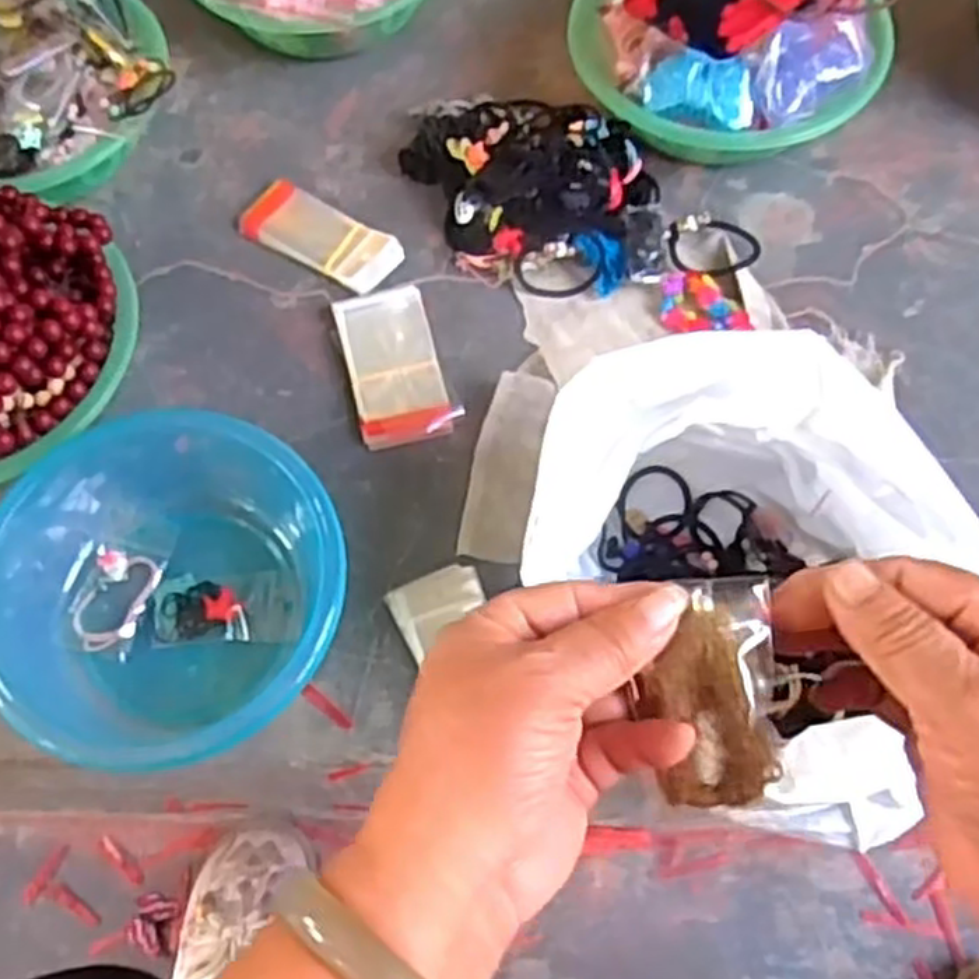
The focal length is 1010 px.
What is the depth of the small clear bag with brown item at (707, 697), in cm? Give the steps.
Endpoints: (699, 583), (707, 809)
True span ~ 7.2 cm
Apparent span = sqrt((707 - 699)**2 + (809 - 583)**2) = 226 px
Depth = focal length * true span / apparent span = 1010 * 7.2 / 226 = 32.2 cm
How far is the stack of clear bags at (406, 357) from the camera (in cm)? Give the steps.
Endpoints: (382, 290), (418, 442)
True span ~ 11.3 cm
Apparent span = sqrt((418 - 382)**2 + (442 - 290)**2) = 156 px
Depth = focal length * true span / apparent span = 1010 * 11.3 / 156 = 73.2 cm
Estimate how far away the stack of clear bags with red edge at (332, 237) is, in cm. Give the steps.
Endpoints: (253, 201), (392, 274)
True span ~ 12.2 cm
Apparent span = sqrt((392 - 253)**2 + (274 - 201)**2) = 157 px
Depth = focal length * true span / apparent span = 1010 * 12.2 / 157 = 78.5 cm
